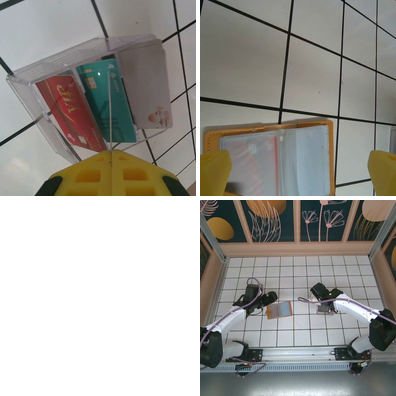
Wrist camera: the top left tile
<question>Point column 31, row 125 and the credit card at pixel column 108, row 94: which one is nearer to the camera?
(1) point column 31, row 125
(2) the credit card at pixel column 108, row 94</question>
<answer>2</answer>
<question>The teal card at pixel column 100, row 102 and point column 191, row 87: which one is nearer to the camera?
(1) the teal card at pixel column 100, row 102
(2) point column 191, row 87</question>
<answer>1</answer>
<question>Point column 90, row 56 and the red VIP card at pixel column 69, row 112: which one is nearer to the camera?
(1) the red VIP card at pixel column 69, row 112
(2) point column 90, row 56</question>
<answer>2</answer>
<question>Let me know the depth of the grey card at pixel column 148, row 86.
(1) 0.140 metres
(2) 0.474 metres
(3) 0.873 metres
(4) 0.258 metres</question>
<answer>1</answer>
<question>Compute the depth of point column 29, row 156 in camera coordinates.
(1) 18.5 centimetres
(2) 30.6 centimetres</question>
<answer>1</answer>
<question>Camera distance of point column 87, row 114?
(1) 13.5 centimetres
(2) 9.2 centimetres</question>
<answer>1</answer>
